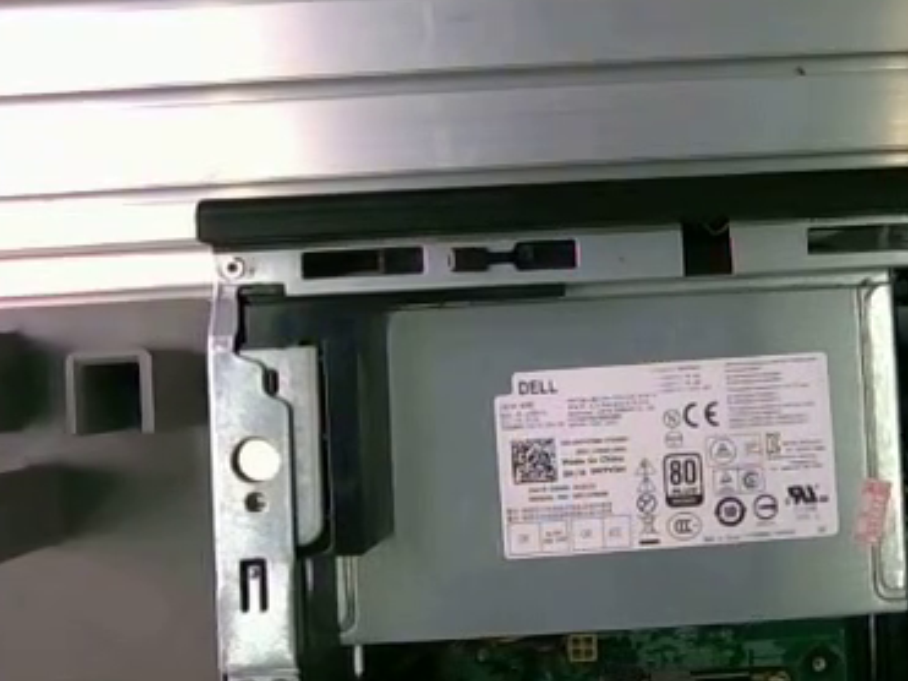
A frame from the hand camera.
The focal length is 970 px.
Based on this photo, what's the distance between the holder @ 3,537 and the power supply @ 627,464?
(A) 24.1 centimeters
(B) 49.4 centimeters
A

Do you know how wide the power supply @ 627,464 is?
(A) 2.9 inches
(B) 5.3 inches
A

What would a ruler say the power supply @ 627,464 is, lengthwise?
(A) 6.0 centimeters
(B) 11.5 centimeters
B

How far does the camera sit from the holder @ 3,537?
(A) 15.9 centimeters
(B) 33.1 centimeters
B

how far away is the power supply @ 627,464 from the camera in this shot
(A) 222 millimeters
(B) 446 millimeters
A

